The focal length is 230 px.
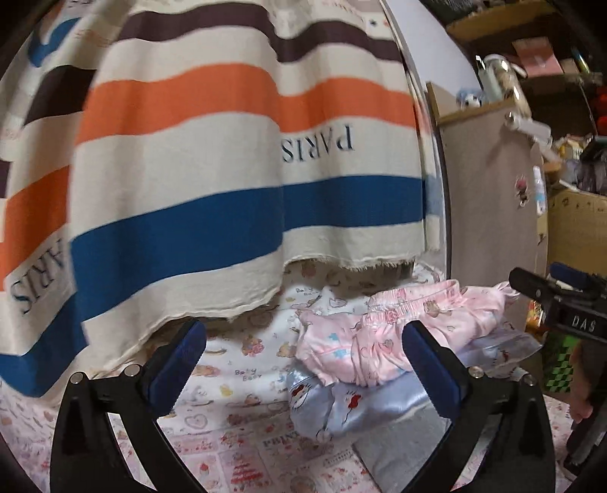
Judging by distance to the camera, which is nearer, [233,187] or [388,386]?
[388,386]

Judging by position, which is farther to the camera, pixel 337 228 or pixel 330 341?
pixel 337 228

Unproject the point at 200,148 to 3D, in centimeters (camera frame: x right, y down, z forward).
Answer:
(-9.2, -9.5, 18.1)

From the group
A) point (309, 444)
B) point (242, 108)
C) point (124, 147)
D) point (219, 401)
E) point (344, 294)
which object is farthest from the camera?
point (344, 294)

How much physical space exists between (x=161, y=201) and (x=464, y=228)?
50.2 cm

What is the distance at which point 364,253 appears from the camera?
28.7cm

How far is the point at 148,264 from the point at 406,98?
0.40m

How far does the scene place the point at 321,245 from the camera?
1.089 ft

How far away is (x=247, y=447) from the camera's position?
0.22 meters

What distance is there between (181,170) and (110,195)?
70 millimetres

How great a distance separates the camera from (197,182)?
185mm

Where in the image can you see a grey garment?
(398, 451)

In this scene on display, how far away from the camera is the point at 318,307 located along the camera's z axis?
0.33 metres

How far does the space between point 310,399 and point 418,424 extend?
0.12m

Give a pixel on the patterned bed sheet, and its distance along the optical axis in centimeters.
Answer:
(234, 379), 27.4 centimeters

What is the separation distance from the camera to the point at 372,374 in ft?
0.54

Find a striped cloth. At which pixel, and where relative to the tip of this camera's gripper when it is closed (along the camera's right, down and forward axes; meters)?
[228, 170], offset (-0.066, -0.108, 0.062)

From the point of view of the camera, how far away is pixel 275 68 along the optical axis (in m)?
0.25

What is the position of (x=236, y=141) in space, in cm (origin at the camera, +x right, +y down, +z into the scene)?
(-6.1, -10.3, 19.2)

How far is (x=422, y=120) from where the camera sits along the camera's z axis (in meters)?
0.31

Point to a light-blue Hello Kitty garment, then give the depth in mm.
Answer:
(342, 405), 153 mm
